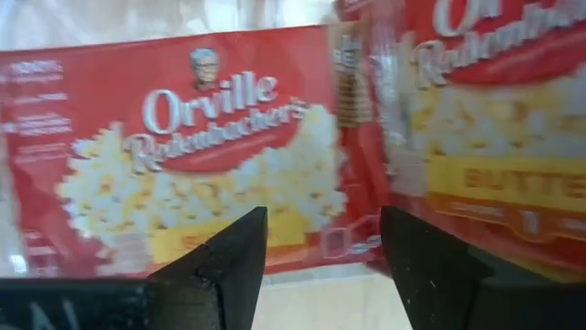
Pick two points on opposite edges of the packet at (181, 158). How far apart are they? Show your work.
Real size ≈ 13.9 cm
Edge pixels: (12, 173), (369, 142)
Apparent size = √((369 - 12)² + (173 - 142)²) = 358 px
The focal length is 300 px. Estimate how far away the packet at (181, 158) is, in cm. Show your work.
Depth = focal length × real size / apparent size = 300 × 13.9 / 358 = 11.6 cm
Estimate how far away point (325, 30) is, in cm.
12.8
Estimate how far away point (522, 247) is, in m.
0.084
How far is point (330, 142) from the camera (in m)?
0.129
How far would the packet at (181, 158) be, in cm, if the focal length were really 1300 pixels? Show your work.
Depth = focal length × real size / apparent size = 1300 × 13.9 / 358 = 50.5 cm
